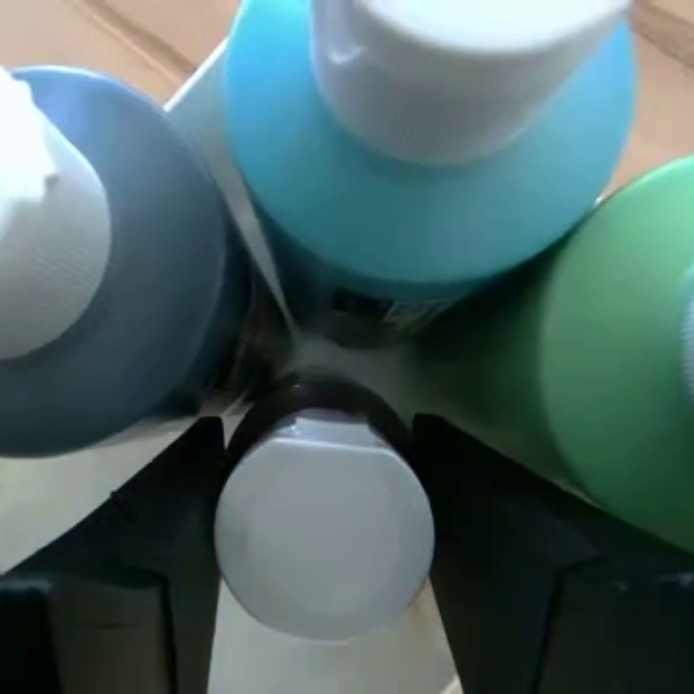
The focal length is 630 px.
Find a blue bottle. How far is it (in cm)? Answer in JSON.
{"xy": [427, 116], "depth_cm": 5.6}
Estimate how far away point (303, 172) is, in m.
0.07
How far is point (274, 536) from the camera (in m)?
0.08
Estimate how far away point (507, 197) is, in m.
0.07
